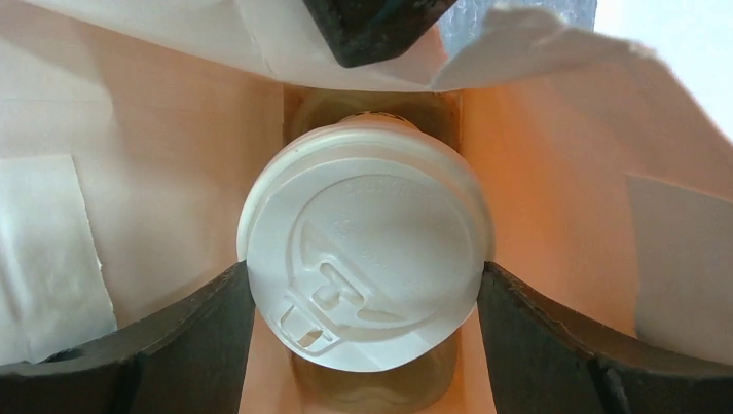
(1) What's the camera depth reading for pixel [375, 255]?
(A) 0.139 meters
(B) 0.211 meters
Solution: (A)
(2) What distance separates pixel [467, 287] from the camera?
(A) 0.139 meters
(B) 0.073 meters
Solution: (A)
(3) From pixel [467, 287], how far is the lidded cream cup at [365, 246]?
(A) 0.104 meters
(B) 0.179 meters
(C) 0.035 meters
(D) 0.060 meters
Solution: (C)
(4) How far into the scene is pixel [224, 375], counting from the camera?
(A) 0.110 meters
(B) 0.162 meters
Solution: (A)
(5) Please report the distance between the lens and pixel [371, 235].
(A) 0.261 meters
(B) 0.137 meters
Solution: (B)
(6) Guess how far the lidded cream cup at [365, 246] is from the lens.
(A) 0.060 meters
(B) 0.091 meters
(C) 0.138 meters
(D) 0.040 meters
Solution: (C)
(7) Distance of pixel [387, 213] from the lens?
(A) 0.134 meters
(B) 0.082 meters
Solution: (A)
